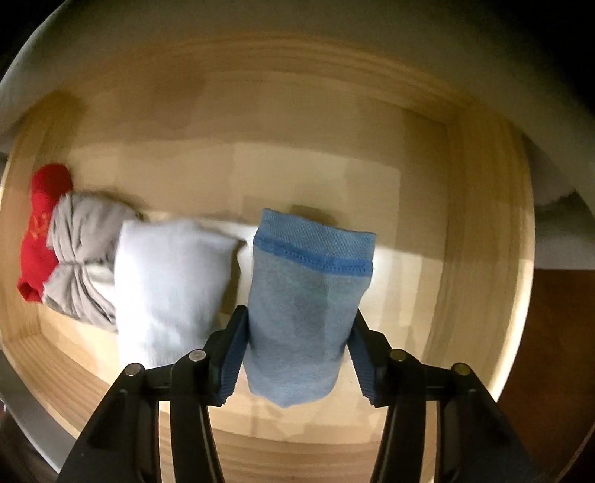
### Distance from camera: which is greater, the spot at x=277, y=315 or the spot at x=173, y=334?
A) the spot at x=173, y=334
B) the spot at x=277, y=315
A

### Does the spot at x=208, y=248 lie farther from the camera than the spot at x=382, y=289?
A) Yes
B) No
B

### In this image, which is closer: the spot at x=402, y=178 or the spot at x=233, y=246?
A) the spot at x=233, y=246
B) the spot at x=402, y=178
A

